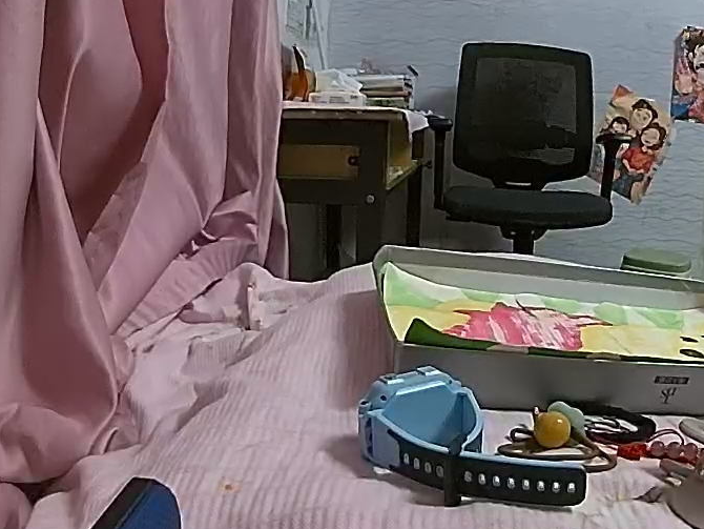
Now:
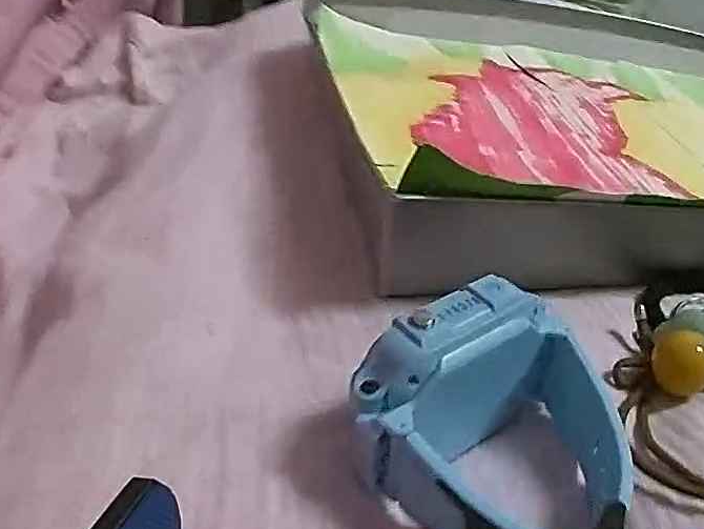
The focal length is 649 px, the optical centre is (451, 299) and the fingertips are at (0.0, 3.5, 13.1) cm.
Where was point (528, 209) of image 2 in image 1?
[474, 356]
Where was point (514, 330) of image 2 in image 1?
[435, 385]
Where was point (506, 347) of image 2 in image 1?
[431, 391]
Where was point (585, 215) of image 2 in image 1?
[509, 361]
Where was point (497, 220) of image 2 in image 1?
[457, 362]
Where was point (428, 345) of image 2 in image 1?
[391, 385]
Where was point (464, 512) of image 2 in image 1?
[402, 446]
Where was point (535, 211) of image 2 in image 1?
[479, 358]
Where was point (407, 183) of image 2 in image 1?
[411, 345]
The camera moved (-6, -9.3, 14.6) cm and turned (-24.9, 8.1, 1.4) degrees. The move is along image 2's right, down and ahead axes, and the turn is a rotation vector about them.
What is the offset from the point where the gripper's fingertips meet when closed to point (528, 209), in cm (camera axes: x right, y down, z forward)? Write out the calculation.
In image 1: (474, 356)
Lens distortion: small
With the camera's turn undone = (474, 356) rotated by (24.9, -8.1, -1.4) degrees = (377, 64)
Shift in x = 377 - 528 = -151 px
Pixels from centre = 377 - 451 = -74 px
Depth = (focal length * move right - pixels from centre * move ahead) / shift = (649 * (-6) - (-74) * 14.6) / (-151) = (-3894 - (-1080.4)) / (-151) = -2813.6 / (-151) = 18.6 cm
Right of the camera = (x - centre x) * depth / focal length = (528 - 451) * 18.6 / 649 = 2.2 cm
Down from the camera = (y - centre y) * depth / focal length = (209 - 299) * 18.6 / 649 = -2.6 cm
Offset = (right, down, depth) - fingertips = (2.2, -2.6, 18.6) - (0.0, 3.5, 13.1) = (2.2, -6.1, 5.5) cm
Between the fingers? no
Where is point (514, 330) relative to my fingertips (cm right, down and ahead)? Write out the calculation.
In image 1: (435, 385)
Lens distortion: small
With the camera's turn undone = (435, 385) rotated by (24.9, -8.1, -1.4) degrees = (337, 97)
Shift in y = 97 - 330 = -233 px
Pixels from centre = 97 - 299 = -202 px
Depth = (focal length * move down - pixels from centre * move ahead) / shift = (649 * (-9.3) - (-202) * 14.6) / (-233) = (-6035.7 - (-2949.2)) / (-233) = -3086.5 / (-233) = 13.2 cm
Right of the camera = (x - centre x) * depth / focal length = (514 - 451) * 13.2 / 649 = 1.3 cm
Down from the camera = (y - centre y) * depth / focal length = (330 - 299) * 13.2 / 649 = 0.6 cm
Offset = (right, down, depth) - fingertips = (1.3, 0.6, 13.2) - (0.0, 3.5, 13.1) = (1.3, -2.9, 0.1) cm
Between the fingers? no
